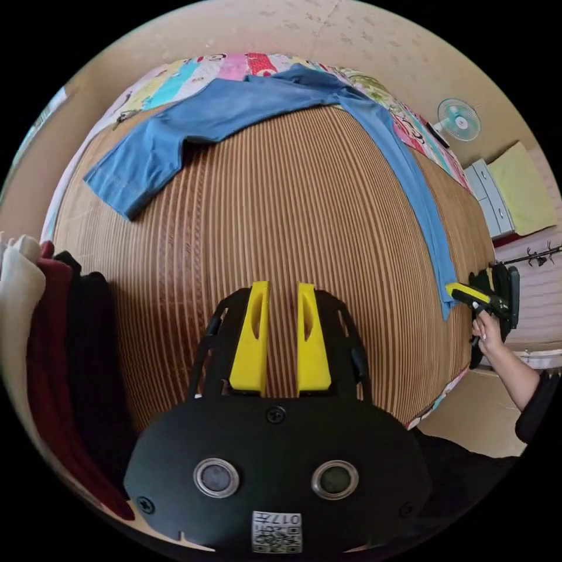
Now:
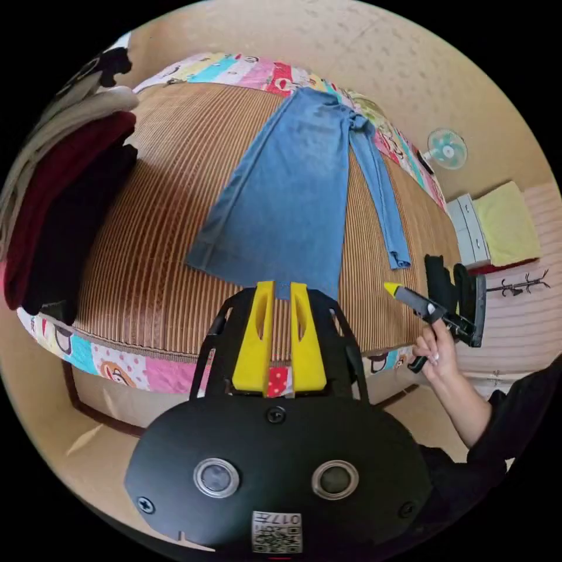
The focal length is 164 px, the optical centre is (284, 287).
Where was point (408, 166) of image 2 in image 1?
[431, 151]
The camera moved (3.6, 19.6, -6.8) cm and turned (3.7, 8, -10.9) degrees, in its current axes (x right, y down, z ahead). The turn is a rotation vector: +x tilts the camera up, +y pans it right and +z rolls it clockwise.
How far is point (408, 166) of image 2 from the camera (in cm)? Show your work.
In image 1: (431, 151)
Lens distortion: too large to triangulate
Depth ≈ 60.4 cm
